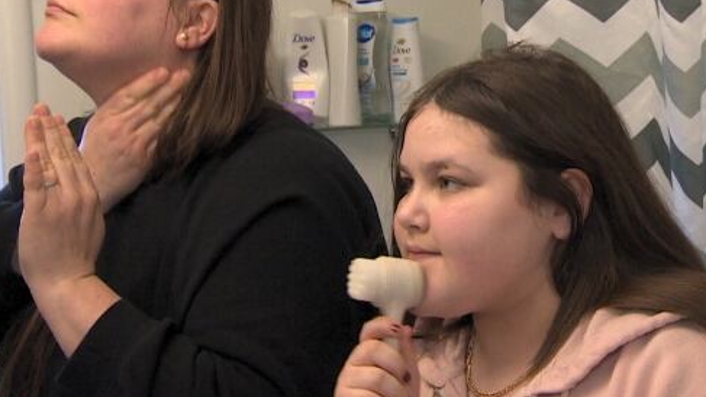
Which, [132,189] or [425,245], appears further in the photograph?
[132,189]

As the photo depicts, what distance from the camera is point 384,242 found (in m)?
1.00

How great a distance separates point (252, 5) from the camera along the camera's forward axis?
1069 millimetres

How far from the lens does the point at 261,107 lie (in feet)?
3.36

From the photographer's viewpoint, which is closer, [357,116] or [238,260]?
[238,260]

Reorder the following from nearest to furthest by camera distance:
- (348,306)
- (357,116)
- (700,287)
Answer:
(700,287) < (348,306) < (357,116)

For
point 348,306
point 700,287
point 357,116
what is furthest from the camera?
point 357,116

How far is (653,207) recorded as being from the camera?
2.72ft

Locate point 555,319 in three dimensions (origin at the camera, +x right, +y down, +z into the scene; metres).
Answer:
(0.16, 0.10, 0.82)

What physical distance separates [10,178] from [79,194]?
32cm

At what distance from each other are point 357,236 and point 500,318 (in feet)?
0.58

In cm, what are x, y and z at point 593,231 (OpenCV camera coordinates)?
(19, 3, 82)

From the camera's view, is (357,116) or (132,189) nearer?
(132,189)

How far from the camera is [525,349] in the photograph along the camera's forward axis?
833 mm

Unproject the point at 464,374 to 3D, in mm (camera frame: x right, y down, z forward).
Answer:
(94, 148, 871)

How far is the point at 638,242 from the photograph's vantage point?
0.82 m

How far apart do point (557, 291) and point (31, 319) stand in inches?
19.8

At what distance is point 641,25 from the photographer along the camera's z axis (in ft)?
4.34

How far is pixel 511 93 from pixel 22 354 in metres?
0.52

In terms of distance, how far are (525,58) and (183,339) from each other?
14.2 inches

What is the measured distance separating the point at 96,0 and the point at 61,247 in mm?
267

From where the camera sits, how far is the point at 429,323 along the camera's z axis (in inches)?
36.8

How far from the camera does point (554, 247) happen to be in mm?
818
